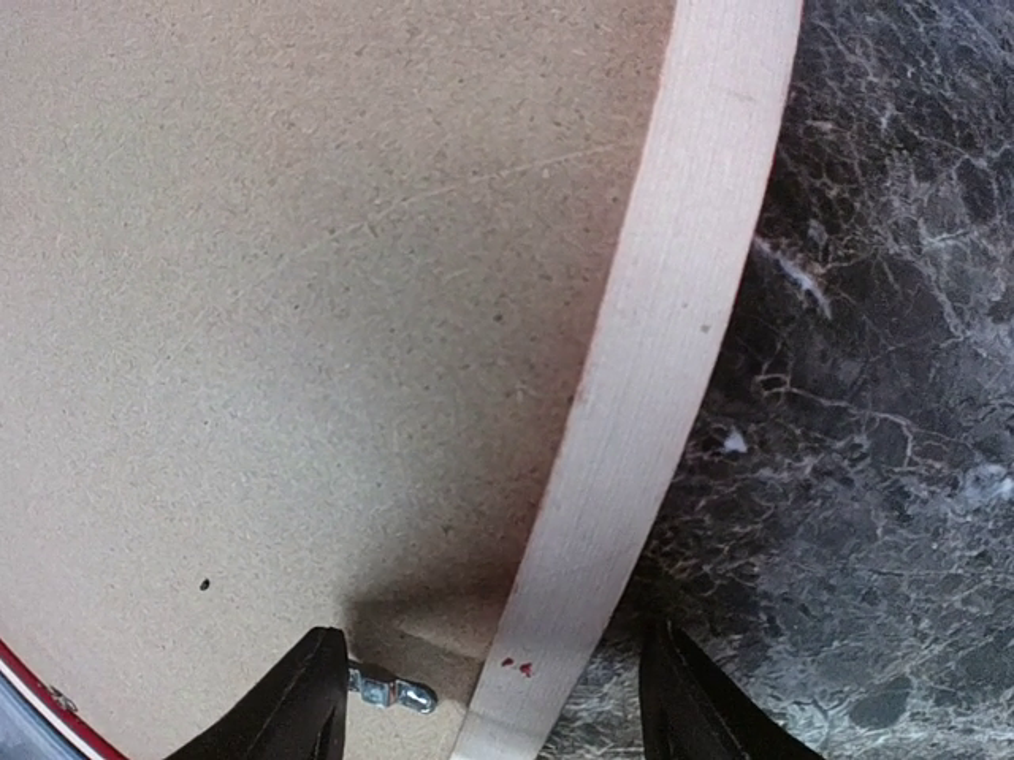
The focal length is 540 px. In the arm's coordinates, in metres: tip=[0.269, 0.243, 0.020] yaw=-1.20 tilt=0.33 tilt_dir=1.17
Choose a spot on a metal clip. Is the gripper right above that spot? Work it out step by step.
Metal clip: at (382, 689)
Spot straight below the gripper: (494, 656)
Error right in the picture ~ -0.024 m
Error up in the picture ~ -0.014 m
Picture right, in the arm's axes = (cos(yaw), sin(yaw)) = (cos(-1.20), sin(-1.20)) = (0.362, -0.932)
Picture up, in the arm's axes = (-sin(yaw), cos(yaw)) = (0.932, 0.362)
Move = error right * picture right + error up * picture up = -0.024 * (0.362, -0.932) + (-0.014) * (0.932, 0.362) = (-0.022, 0.017) m
New position = tip + move = (0.269, 0.243) + (-0.022, 0.017) = (0.247, 0.260) m
Distance to move = sqrt((-0.022)**2 + 0.017**2) = 0.028 m
Lined up (within 0.02 m)? 0.028 >= 0.02, so no
